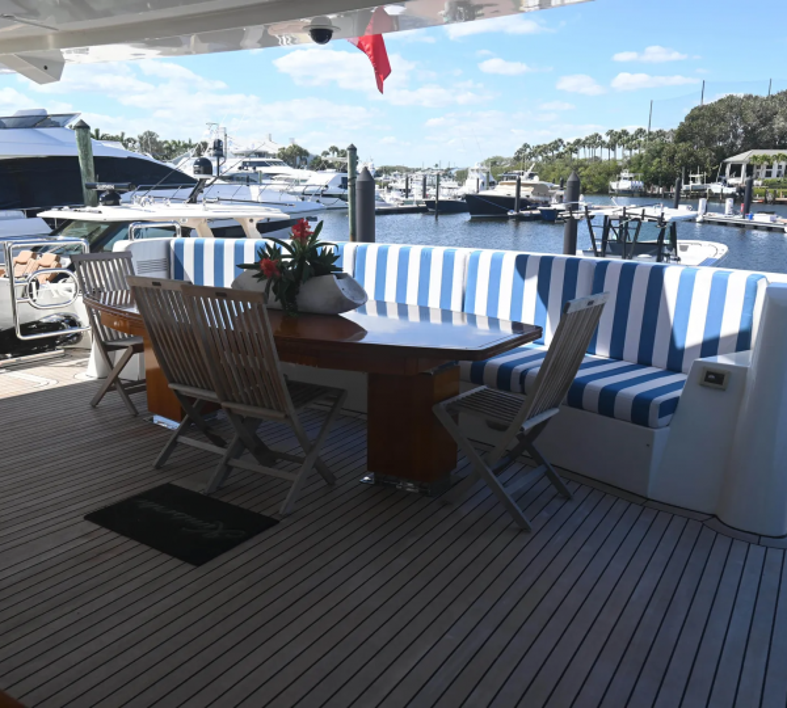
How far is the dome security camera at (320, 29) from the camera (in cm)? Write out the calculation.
Endpoints: (306, 28), (335, 28)
True span ≈ 16.7 cm
Apparent span = 335 - 306 = 29 px
Focal length ≈ 710 px
Distance = focal length · true span / apparent span = 710 · 16.7 / 29 = 408.9 cm
